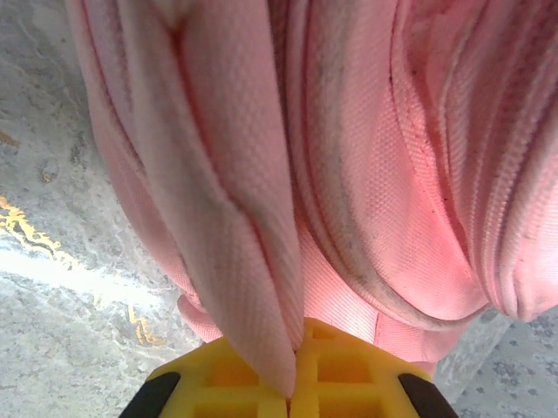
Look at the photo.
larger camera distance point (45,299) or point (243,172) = point (45,299)
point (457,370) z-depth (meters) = 0.54
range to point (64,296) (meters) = 0.12
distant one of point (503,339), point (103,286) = point (503,339)
